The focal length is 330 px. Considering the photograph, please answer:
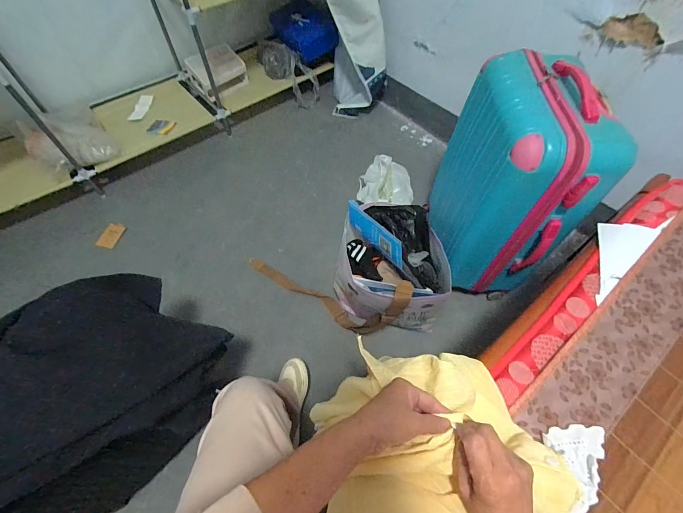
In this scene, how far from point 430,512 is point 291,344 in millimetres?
742

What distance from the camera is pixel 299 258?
1.218 m

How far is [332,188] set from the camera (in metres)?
1.392

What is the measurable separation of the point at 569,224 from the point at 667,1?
1.894ft

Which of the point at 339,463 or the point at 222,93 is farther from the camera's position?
the point at 222,93

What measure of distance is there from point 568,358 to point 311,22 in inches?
66.36

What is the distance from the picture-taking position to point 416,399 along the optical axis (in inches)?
15.32

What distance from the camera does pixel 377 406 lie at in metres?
0.357

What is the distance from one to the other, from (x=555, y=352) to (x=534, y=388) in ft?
0.259

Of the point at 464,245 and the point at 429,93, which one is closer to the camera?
the point at 464,245

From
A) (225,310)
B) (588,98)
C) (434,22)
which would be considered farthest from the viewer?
(434,22)

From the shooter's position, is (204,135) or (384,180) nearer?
(384,180)

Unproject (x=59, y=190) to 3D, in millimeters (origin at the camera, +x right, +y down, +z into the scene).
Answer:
(-1043, -243, 1226)

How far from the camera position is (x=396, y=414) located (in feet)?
1.158

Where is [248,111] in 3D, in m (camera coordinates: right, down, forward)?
(-0.441, -0.690, 1.580)

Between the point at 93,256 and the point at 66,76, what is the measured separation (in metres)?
0.772

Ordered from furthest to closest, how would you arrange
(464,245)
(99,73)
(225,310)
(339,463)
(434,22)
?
(99,73) > (434,22) > (225,310) > (464,245) > (339,463)

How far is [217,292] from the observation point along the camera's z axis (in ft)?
3.766

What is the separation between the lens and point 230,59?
5.130 feet

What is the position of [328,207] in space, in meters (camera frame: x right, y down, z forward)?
(-0.052, -0.196, 1.332)

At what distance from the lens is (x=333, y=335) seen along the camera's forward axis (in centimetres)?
106.8

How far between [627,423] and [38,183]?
5.820 ft

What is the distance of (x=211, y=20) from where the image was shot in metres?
1.443
